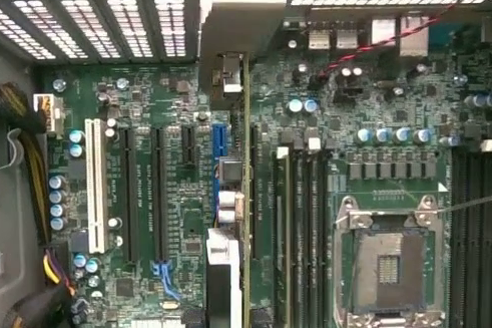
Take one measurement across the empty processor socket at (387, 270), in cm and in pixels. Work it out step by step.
True span: about 8.3 cm
Opposite edges: (386, 207), (389, 327)
Apparent span = sqrt((389 - 386)^2 + (327 - 207)^2) = 120 px
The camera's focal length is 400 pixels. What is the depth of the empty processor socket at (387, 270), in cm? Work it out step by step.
Depth = focal length * true span / apparent span = 400 * 8.3 / 120 = 27.7 cm
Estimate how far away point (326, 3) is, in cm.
22.3
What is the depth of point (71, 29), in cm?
20.0
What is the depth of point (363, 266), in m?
0.272
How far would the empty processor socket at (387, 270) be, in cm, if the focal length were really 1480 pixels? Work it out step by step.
Depth = focal length * true span / apparent span = 1480 * 8.3 / 120 = 102.4 cm
